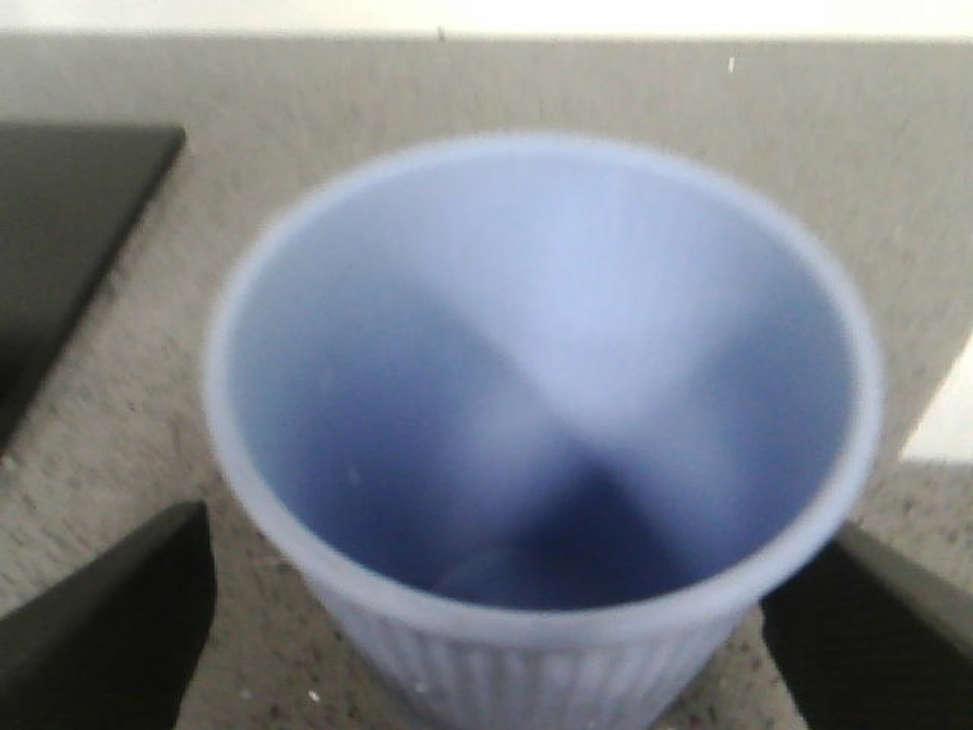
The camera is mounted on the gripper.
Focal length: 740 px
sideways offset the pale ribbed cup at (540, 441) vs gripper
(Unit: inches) Around 0.4 in to the right.
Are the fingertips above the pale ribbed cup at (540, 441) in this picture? No.
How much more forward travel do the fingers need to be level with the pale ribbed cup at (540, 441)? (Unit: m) The pale ribbed cup at (540, 441) is 0.041 m ahead.
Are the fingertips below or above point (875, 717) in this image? The fingertips appear above point (875, 717) in the image.
